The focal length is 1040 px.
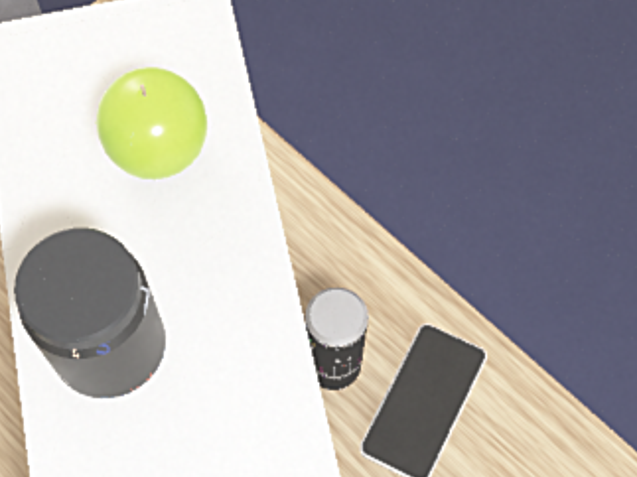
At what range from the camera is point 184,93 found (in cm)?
65.9

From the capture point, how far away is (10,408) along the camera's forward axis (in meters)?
0.966

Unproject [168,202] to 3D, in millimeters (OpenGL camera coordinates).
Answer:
(-100, 24, -693)

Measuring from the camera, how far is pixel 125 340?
56.2 cm

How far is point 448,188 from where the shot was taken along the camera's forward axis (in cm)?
210.3

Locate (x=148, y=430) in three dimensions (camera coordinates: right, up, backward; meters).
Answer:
(-0.104, -0.118, -0.624)

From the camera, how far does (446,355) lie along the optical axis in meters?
0.985

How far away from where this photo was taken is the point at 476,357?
98.4 cm

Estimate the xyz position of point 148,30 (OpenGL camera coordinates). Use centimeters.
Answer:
(-12.2, 14.8, -75.2)

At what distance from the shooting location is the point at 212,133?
715 mm

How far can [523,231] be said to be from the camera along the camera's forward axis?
206.3 cm

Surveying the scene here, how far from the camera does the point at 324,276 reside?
1028 millimetres
